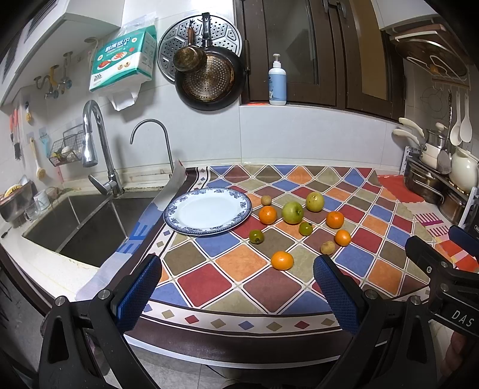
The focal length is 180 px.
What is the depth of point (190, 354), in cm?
16.6
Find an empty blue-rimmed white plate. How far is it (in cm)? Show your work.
Position in the image: (208, 213)
Edges: (164, 217), (251, 206)
Apparent span = √((251 − 164)² + (217 − 206)²) = 88 px
Real span ≈ 21.5 cm
Distance from the camera = focal length × real span / apparent span = 180 × 21.5 / 88 = 44.0 cm
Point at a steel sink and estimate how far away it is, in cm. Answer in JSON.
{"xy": [81, 221], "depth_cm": 47.6}
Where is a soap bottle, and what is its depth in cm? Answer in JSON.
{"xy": [277, 82], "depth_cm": 49.5}
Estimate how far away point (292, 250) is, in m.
0.326
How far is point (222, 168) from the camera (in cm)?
62.5
